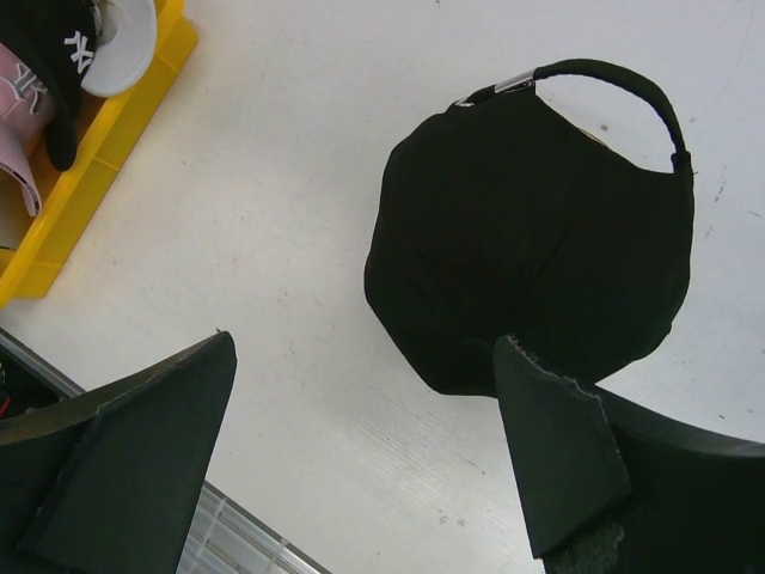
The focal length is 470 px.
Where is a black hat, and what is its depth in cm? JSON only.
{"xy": [519, 230], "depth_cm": 19.0}
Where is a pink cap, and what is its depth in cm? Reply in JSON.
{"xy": [28, 107], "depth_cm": 43.8}
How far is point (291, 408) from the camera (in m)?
0.456
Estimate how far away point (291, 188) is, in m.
0.478
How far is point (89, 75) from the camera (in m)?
0.466
